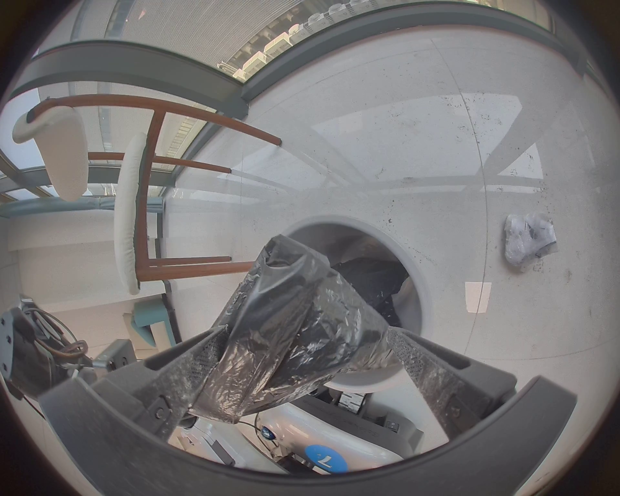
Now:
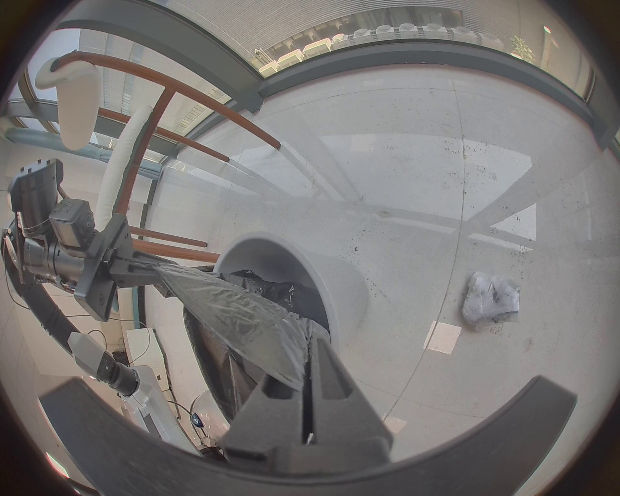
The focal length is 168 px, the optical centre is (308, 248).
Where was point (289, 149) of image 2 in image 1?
[291, 143]
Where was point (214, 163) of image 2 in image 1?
[215, 181]
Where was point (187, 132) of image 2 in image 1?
[181, 155]
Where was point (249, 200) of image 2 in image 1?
[264, 203]
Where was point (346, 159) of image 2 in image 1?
[355, 136]
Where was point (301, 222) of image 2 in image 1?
[326, 209]
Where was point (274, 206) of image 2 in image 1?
[294, 202]
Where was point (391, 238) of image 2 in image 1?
[422, 202]
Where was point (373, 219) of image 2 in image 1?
[399, 188]
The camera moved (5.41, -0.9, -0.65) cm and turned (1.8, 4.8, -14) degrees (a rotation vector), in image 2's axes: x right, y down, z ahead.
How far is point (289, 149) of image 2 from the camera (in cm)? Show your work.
In image 1: (291, 143)
Lens distortion: too large to triangulate
Depth by eye ~ 52.1 cm
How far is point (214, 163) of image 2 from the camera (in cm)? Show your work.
In image 1: (215, 181)
Lens distortion: too large to triangulate
Depth by eye ~ 81.4 cm
